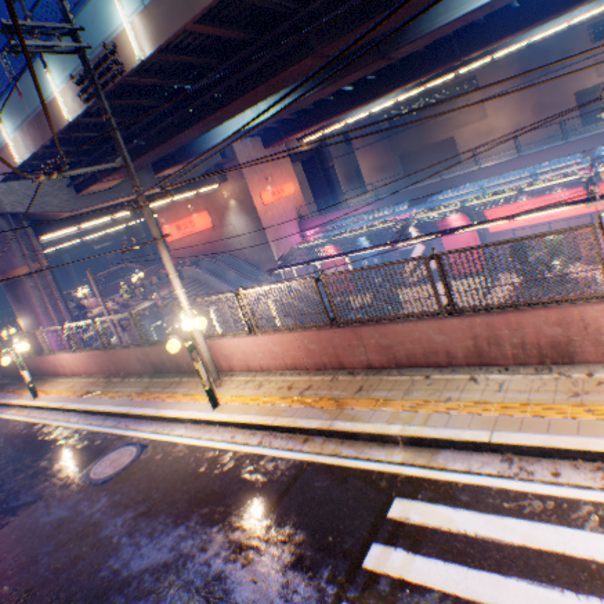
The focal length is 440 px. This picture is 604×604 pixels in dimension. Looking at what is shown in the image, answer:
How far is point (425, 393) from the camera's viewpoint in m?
8.13

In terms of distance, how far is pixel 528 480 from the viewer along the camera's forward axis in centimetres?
590

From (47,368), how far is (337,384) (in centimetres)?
1592

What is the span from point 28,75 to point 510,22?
24.3 metres

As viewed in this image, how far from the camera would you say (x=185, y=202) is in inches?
1499

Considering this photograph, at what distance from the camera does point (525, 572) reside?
485cm

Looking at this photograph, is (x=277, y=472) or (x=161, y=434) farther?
(x=161, y=434)

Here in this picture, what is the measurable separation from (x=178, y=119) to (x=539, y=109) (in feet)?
129

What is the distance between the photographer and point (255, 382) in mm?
11273

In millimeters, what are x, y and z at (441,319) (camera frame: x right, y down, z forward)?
(2538, 290, 8274)

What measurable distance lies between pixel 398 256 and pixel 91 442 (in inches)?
1039

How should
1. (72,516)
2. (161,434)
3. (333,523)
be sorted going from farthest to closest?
(161,434), (72,516), (333,523)

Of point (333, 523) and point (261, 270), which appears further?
point (261, 270)

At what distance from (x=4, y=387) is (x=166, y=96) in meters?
15.8

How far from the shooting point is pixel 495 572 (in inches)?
195

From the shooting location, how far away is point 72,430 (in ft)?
43.3

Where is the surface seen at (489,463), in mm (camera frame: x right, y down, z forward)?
(2527, 2148, 6349)

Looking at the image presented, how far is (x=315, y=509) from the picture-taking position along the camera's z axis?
22.0 feet

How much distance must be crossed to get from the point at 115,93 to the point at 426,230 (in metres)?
23.1

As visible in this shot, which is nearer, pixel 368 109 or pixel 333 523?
pixel 333 523

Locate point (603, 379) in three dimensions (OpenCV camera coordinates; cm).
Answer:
(441, 110, 682)

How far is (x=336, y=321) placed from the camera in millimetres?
9580

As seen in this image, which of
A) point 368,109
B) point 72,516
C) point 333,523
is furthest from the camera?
point 368,109
